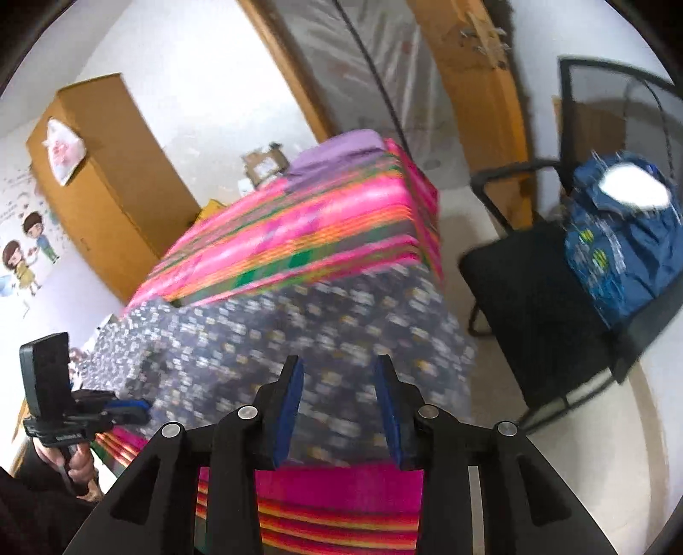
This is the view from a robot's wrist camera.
Measured from the camera, the farther of the point at (x=517, y=159) and the point at (x=498, y=384) is the point at (x=498, y=384).
The point at (x=327, y=68) is at a depth of 117.0 centimetres.
Out of the point at (x=424, y=359) and the point at (x=211, y=334), closest to the camera is the point at (x=424, y=359).
As far as I can tell, the point at (x=507, y=131) is 55.0 centimetres from the camera.
